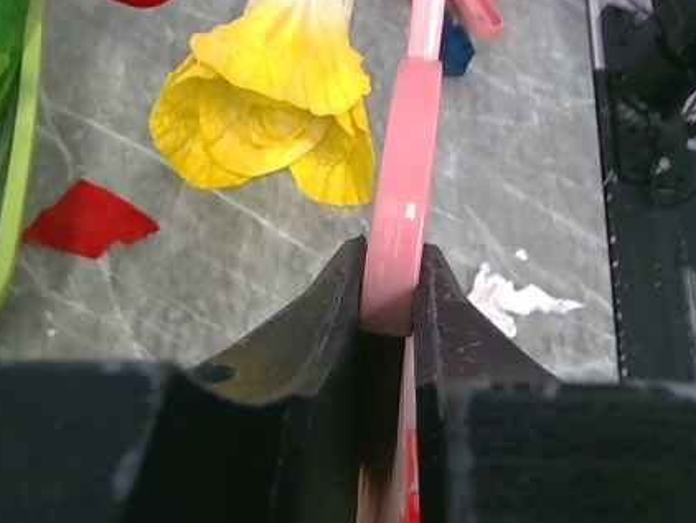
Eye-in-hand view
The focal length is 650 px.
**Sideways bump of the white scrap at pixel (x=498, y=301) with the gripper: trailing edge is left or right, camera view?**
left

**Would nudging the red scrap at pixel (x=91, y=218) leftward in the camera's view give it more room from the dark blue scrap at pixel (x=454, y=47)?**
yes

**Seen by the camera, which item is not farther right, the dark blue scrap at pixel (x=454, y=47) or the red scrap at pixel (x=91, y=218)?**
the red scrap

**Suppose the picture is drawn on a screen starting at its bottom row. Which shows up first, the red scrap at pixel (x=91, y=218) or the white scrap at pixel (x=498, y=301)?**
the white scrap

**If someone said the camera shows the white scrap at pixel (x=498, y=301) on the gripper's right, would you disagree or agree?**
agree

